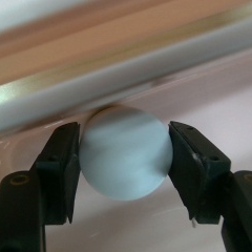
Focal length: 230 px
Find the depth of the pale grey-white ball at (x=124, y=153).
Seen from the camera, the pale grey-white ball at (x=124, y=153) lies at a depth of 91 mm.

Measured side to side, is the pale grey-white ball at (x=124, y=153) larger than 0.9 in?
Yes.

